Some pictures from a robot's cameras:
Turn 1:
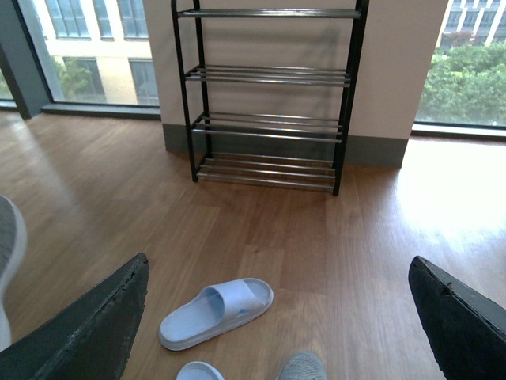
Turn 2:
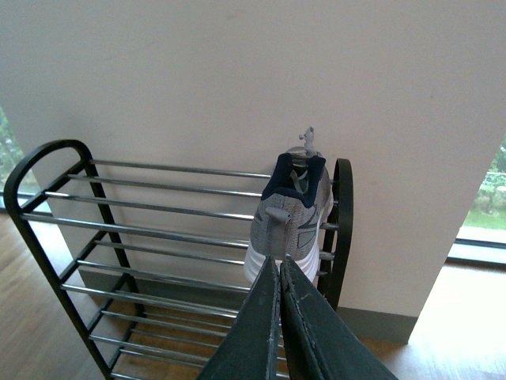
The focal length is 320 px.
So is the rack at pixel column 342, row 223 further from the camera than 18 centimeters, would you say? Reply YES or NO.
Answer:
YES
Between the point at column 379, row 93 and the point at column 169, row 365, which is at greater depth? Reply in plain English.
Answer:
That would be the point at column 169, row 365.
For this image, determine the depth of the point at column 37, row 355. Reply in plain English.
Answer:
Around 82.7 centimeters.
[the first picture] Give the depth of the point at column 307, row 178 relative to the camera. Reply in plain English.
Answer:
Estimated at 114.1 centimeters.
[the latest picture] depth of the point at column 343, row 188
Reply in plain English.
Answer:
The point at column 343, row 188 sits about 41.2 centimeters away.
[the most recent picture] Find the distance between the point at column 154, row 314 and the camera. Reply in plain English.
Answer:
Close to 86.4 centimeters.
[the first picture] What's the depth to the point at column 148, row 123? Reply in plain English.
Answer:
I'd estimate 160.3 centimeters.
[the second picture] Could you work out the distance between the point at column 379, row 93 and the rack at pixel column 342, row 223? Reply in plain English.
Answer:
I get 22.0 centimeters.
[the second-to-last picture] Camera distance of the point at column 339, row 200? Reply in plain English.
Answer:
Roughly 101.8 centimeters from the viewpoint.
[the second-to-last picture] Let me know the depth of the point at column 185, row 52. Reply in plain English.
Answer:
It's about 112.7 centimeters away.
